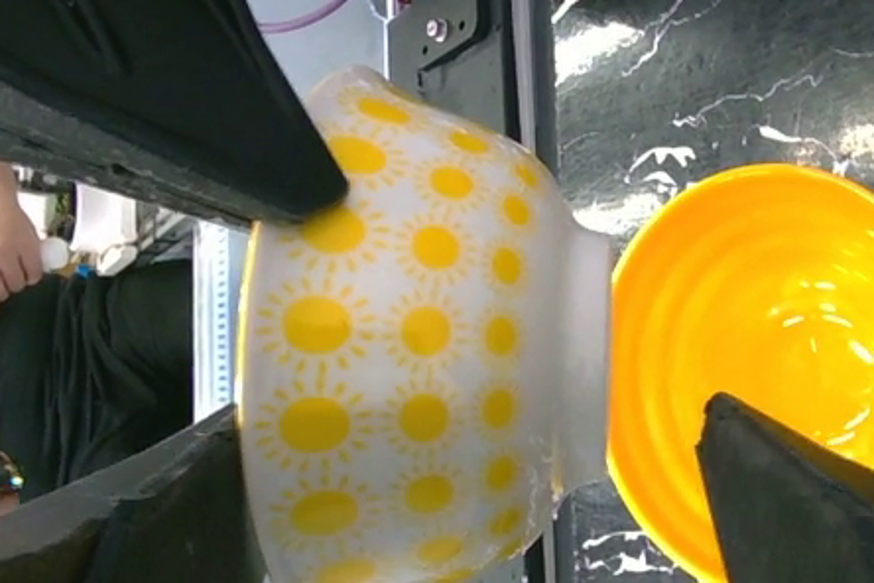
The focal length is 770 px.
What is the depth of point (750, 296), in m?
0.264
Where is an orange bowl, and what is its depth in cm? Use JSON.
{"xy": [778, 288], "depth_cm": 25.8}
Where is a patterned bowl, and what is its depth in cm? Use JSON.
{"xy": [424, 331], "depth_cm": 12.1}
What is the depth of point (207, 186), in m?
0.111
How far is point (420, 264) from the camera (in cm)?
12.3
